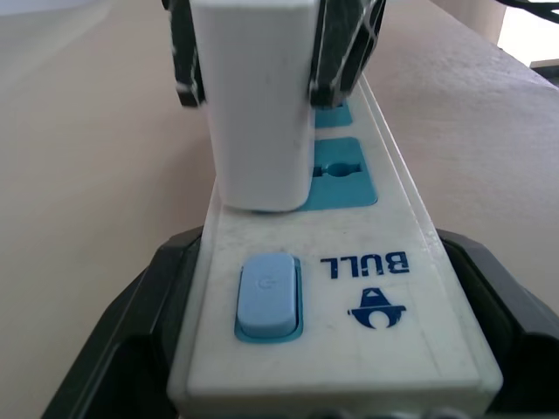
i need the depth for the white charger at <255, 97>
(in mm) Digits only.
68
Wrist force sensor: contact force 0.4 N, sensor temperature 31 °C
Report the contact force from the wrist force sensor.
0.4 N
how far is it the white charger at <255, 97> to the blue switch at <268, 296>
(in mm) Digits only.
39
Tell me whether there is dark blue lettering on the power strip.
Yes, there is dark blue lettering on the power strip.
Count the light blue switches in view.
There is one light blue switch.
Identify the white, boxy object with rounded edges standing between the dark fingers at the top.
It looks like a white charger.
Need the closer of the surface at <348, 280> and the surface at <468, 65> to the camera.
surface at <348, 280>
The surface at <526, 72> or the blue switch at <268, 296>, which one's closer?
blue switch at <268, 296>
